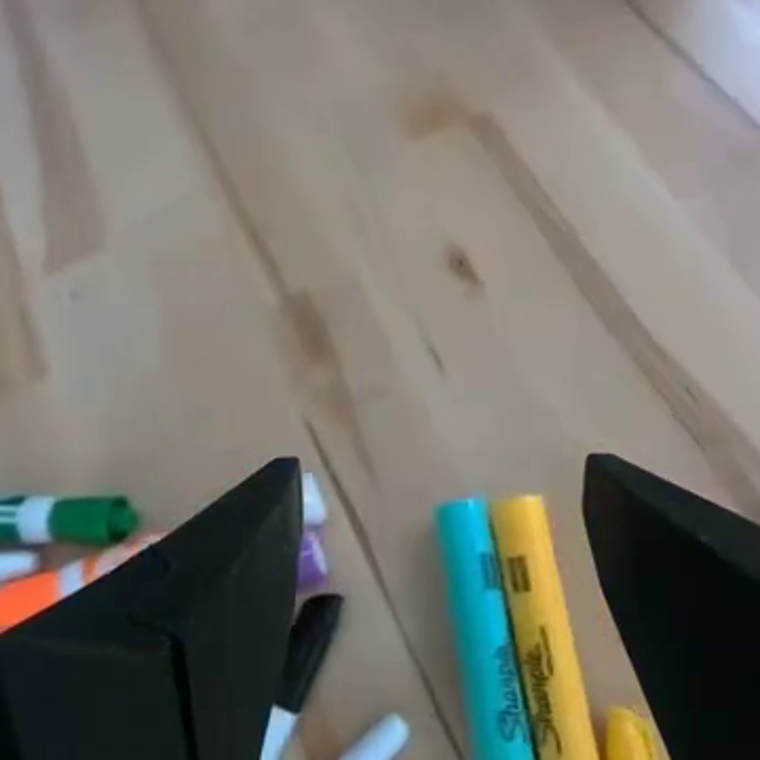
1. What move do the gripper fingers need, in their own frame, to reach the teal marker located at x=488, y=663 in cm? Just the number. Count right and up and forward as positive.
1.8, -9.9, 6.7
2. How far are the pincers' tips from the yellow marker located at x=539, y=619 in cm? Just the number.
12.1
